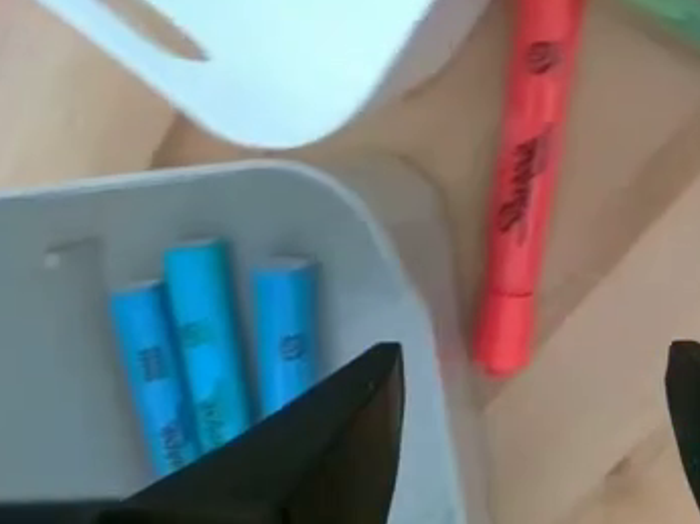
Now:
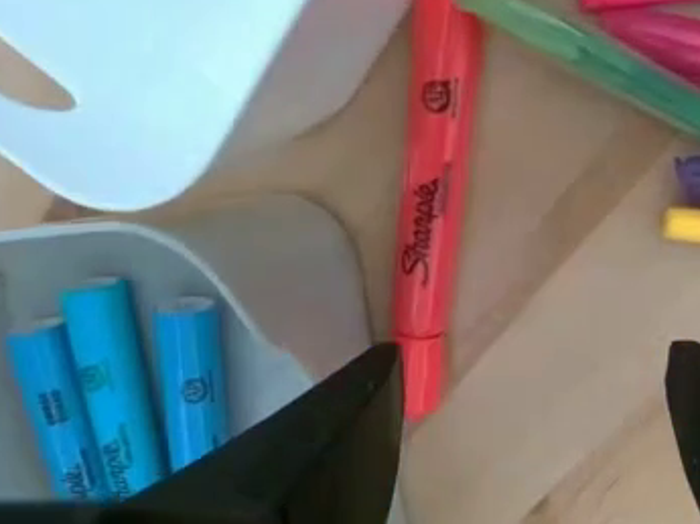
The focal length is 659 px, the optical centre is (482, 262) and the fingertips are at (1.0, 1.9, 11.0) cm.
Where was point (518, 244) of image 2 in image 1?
[610, 205]
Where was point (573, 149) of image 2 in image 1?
[668, 110]
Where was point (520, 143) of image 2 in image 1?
[614, 105]
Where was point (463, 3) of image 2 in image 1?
out of view
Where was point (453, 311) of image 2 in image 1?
[544, 270]
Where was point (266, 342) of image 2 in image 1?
[403, 279]
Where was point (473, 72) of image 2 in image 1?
[575, 34]
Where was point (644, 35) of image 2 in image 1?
out of view
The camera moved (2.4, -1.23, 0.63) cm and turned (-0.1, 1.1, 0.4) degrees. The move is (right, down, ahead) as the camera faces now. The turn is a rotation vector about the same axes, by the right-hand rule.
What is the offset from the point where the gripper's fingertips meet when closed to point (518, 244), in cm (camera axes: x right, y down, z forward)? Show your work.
Match in image 1: (610, 205)
Lens distortion: small
Corrected for the turn = (610, 205) rotated by (0.1, -1.1, -0.4) degrees = (597, 203)
Shift in x = 597 - 518 = 79 px
Pixels from centre = 597 - 482 = 115 px
Depth = (focal length * move right - pixels from centre * move ahead) / shift = (659 * 2.4 - 115 * 0.63) / 79 = (1581.6 - 72.45) / 79 = 1509.15 / 79 = 19.1 cm
Right of the camera = (x - centre x) * depth / focal length = (518 - 482) * 19.1 / 659 = 1.0 cm
Down from the camera = (y - centre y) * depth / focal length = (244 - 262) * 19.1 / 659 = -0.5 cm
From the fingertips = (right, down, depth) - fingertips = (1.0, -0.5, 19.1) - (1.0, 1.9, 11.0) = (0.0, -2.4, 8.1) cm
Between the fingers? no
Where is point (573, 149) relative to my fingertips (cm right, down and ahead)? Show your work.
Match in image 1: (668, 110)
Lens distortion: small
Corrected for the turn = (668, 110) rotated by (0.1, -1.1, -0.4) degrees = (653, 108)
Shift in x = 653 - 573 = 80 px
Pixels from centre = 653 - 482 = 171 px
Depth = (focal length * move right - pixels from centre * move ahead) / shift = (659 * 2.4 - 171 * 0.63) / 80 = (1581.6 - 107.73) / 80 = 1473.87 / 80 = 18.4 cm
Right of the camera = (x - centre x) * depth / focal length = (573 - 482) * 18.4 / 659 = 2.5 cm
Down from the camera = (y - centre y) * depth / focal length = (149 - 262) * 18.4 / 659 = -3.2 cm
From the fingertips = (right, down, depth) - fingertips = (2.5, -3.2, 18.4) - (1.0, 1.9, 11.0) = (1.5, -5.1, 7.4) cm
Between the fingers? no
